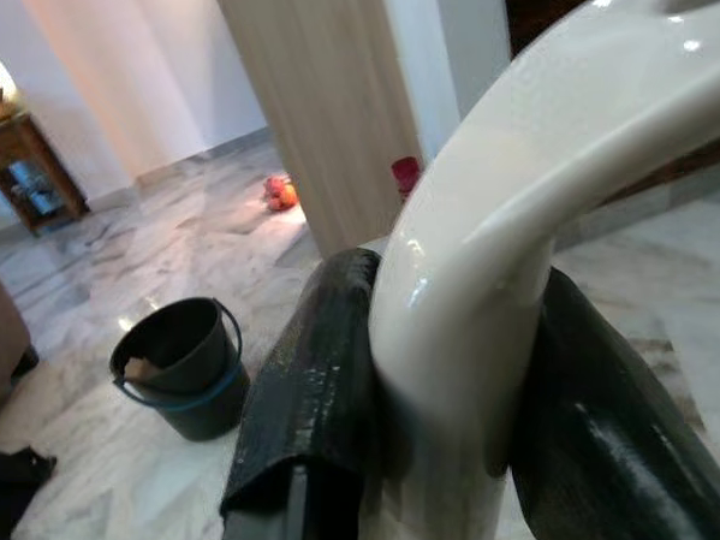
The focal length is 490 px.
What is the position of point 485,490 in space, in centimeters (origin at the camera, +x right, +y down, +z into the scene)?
(2.0, 3.5, 7.8)

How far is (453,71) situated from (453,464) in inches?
42.81

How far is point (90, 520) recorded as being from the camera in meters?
1.091

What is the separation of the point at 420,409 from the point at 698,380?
1095 millimetres

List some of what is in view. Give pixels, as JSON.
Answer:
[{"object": "white looped grip", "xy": [537, 185]}]

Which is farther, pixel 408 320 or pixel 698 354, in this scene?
pixel 698 354

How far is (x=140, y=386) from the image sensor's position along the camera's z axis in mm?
1039

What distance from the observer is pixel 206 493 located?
1054 mm

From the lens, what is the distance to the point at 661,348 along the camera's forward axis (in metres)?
1.002

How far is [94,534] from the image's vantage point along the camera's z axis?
1.061 meters

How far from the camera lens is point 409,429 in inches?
2.52

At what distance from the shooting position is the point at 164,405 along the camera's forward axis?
1056 mm

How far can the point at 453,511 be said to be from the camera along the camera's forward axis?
0.244 feet

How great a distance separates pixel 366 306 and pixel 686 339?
3.795ft

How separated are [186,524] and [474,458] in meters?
1.129

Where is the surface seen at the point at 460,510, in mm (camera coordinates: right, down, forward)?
(15, 37, 75)

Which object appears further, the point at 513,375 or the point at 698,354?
the point at 698,354
